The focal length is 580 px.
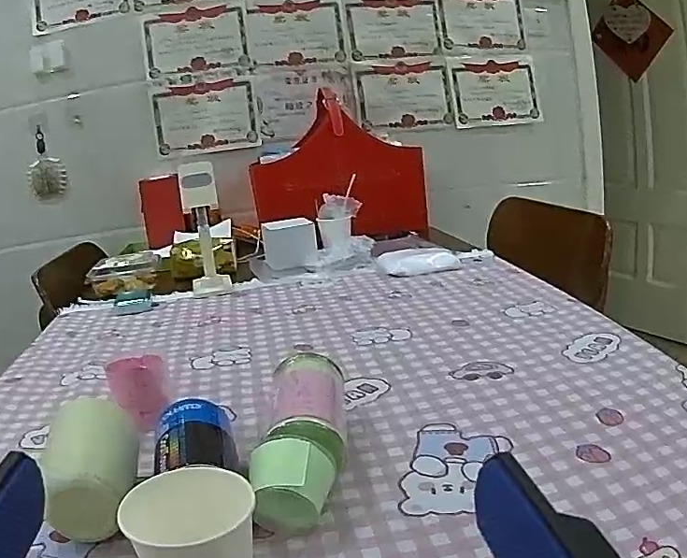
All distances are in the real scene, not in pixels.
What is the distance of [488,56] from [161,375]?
54.80 inches

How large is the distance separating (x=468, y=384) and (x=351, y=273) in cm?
50.2

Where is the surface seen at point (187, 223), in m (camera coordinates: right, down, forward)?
(-0.377, -0.136, 1.363)

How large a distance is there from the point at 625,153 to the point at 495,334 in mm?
2084

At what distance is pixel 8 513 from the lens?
8.7cm

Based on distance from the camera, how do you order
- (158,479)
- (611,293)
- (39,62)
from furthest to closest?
(611,293)
(39,62)
(158,479)

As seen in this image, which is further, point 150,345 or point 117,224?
point 117,224

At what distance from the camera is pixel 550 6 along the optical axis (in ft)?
5.074

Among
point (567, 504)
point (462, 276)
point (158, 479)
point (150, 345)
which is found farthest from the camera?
point (462, 276)

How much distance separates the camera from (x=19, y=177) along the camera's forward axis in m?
1.383

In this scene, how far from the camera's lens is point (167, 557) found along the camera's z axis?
9.74 inches

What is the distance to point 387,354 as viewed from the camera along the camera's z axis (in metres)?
0.683

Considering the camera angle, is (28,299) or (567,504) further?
(28,299)

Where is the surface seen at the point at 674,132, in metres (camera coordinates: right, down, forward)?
(1.436, -0.625, 2.124)

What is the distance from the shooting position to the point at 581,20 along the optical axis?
5.164 feet

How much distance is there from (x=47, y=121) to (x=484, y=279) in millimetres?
1187

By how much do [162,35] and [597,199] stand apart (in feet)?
4.537

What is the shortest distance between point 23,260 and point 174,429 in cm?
129.0

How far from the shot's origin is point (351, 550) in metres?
0.354

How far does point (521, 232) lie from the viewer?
4.007 ft

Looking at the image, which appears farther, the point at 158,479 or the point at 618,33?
the point at 618,33

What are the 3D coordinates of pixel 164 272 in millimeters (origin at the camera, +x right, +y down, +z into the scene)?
(-360, -15, 1129)

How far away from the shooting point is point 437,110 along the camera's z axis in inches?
61.46
